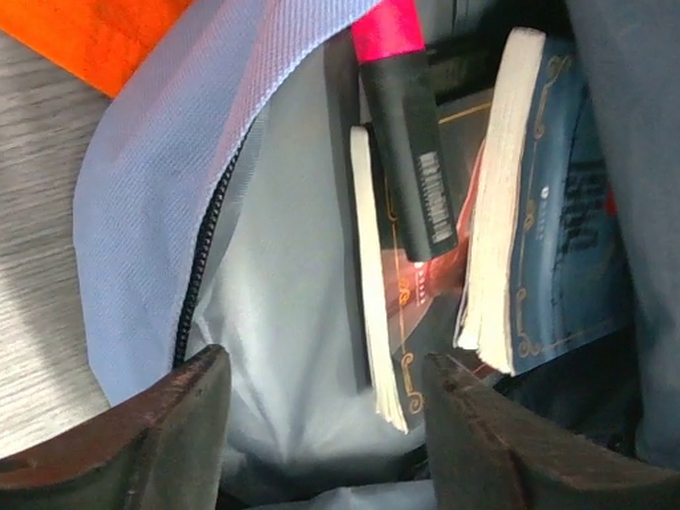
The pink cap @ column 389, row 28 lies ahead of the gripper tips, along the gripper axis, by 0.107 m.
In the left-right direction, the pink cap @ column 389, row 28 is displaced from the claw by 0.022 m to the right.
